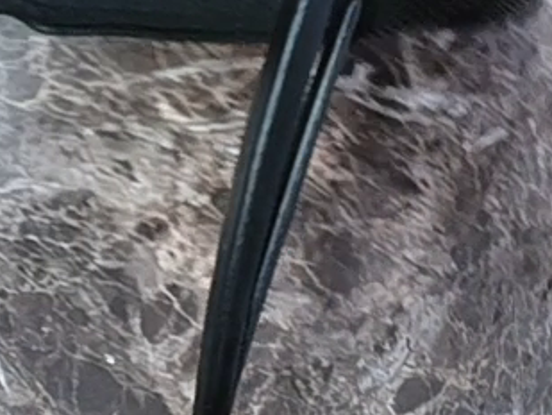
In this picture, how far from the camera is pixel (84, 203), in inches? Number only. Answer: 5.5
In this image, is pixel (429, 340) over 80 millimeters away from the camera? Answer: Yep
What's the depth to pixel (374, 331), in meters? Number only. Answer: 0.172
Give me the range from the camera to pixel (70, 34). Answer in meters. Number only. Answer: 0.121
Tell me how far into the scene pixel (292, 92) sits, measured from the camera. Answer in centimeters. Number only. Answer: 7.5
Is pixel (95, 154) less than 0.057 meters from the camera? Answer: Nope
